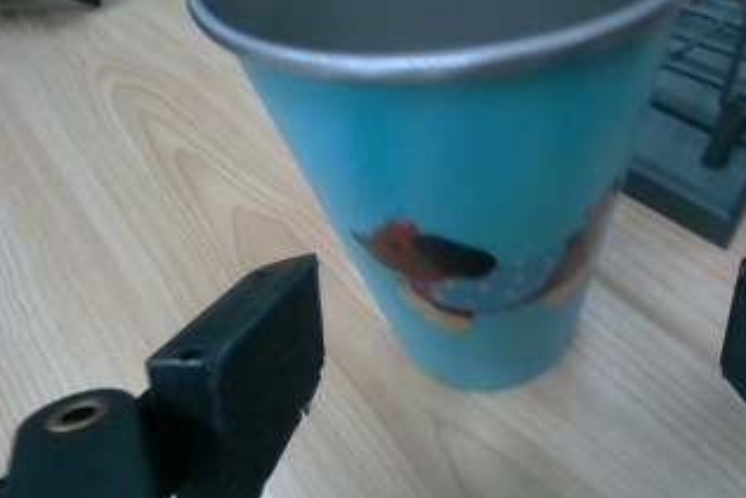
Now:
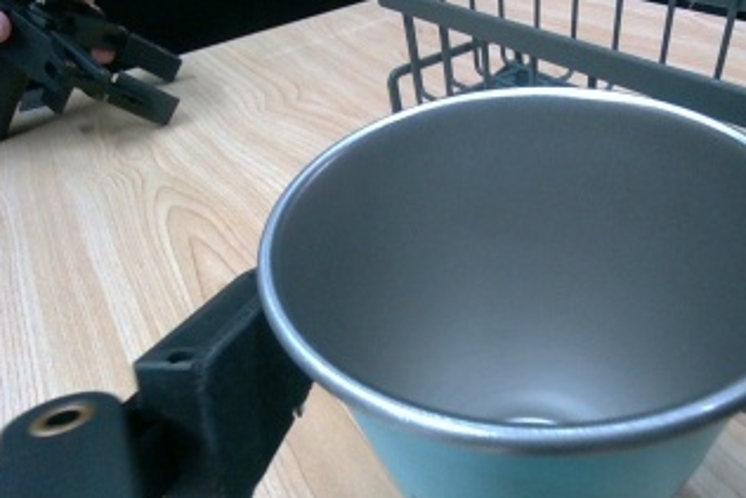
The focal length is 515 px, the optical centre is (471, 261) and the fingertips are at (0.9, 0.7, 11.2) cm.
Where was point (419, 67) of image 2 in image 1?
out of view
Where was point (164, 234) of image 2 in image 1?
[111, 110]
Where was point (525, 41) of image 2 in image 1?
out of view
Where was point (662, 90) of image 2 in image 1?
out of view
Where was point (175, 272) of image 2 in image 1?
[129, 143]
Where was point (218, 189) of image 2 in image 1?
[162, 65]
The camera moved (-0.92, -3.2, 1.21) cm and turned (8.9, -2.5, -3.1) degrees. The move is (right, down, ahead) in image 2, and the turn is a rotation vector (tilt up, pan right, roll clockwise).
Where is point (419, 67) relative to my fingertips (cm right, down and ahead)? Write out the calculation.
In image 1: out of view, so can't triangulate
Depth by eye ≈ 26.5 cm
Right of the camera = (x − centre x) × depth ÷ focal length = (419 − 471) × 26.5 ÷ 515 = -2.7 cm
Down from the camera = (y − centre y) × depth ÷ focal length = (67 − 261) × 26.5 ÷ 515 = -10.0 cm
Offset = (right, down, depth) − fingertips = (-2.7, -10.0, 26.5) − (0.9, 0.7, 11.2) = (-3.6, -10.7, 15.3) cm
Is that point where the fingertips would close? no
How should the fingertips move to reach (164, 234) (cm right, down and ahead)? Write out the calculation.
In image 1: (111, 110)
Lens distortion: small
With the camera's turn undone = (111, 110) rotated by (-8.9, 2.5, 3.1) degrees = (161, 179)
Shift in y = 179 − 234 = -55 px
Pixels from centre = 179 − 261 = -82 px
Depth = (focal length × move down − pixels from centre × move ahead) ÷ shift = (515 × (-3.2) − (-82) × 1.21) ÷ (-55) = (-1648 − (-99.22)) ÷ (-55) = -1548.78 ÷ (-55) = 28.2 cm
Right of the camera ≈ -17.0 cm
Down from the camera ≈ -1.5 cm
Offset = (right, down, depth) − fingertips = (-17.0, -1.5, 28.2) − (0.9, 0.7, 11.2) = (-17.9, -2.2, 17.0) cm
Is that point where the fingertips would close? no
